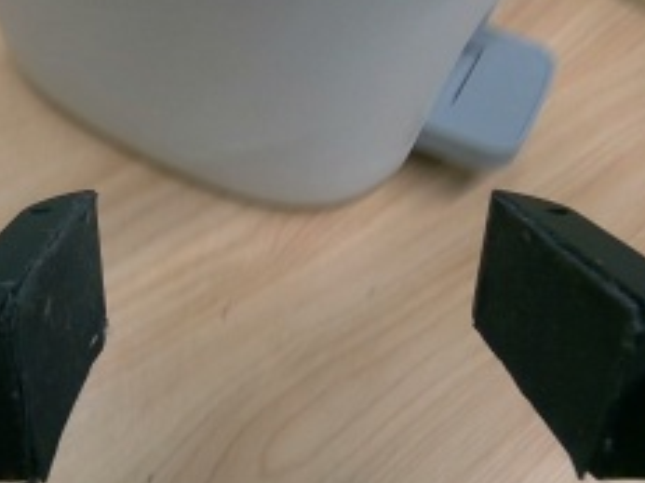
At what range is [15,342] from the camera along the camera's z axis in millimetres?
68

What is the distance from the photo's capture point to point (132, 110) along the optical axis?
0.20 m

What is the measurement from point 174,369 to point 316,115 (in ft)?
0.28

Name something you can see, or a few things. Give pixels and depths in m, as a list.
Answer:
- pedal [490,90]: 0.230 m

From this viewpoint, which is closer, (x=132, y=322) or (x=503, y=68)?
(x=132, y=322)

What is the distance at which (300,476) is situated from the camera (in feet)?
0.54

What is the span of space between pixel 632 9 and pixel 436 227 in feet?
0.67

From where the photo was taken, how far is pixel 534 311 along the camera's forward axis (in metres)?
0.09

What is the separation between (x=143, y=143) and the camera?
21.1cm

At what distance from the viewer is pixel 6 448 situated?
0.231 feet

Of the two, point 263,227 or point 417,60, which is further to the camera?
point 263,227

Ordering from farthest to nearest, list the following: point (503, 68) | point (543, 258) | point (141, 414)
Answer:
1. point (503, 68)
2. point (141, 414)
3. point (543, 258)

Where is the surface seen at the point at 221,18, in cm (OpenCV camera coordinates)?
(-2.7, -6.0, 16.1)

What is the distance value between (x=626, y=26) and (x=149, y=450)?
312mm

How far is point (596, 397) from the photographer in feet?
0.26

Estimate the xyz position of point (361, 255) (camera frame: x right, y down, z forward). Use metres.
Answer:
(0.013, 0.005, 0.213)

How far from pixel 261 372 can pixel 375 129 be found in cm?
8.4

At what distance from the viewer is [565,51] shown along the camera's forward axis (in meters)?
0.31
